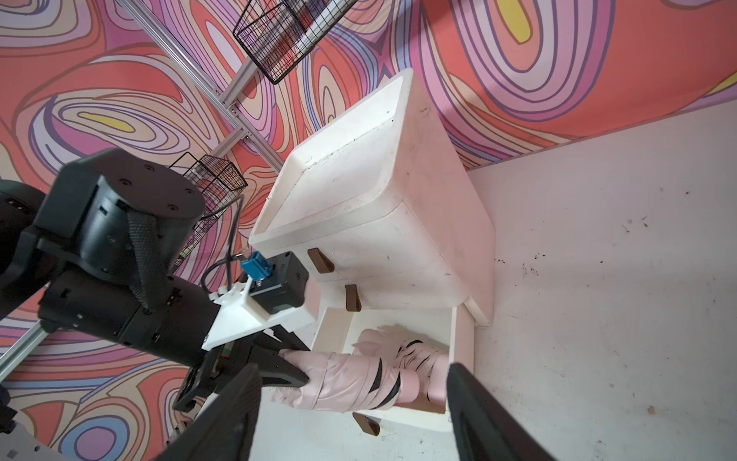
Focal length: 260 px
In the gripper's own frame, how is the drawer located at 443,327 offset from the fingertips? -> right: 0.130 meters, down: 0.208 meters, forward: 0.225 meters
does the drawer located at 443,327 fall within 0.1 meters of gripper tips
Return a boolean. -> false
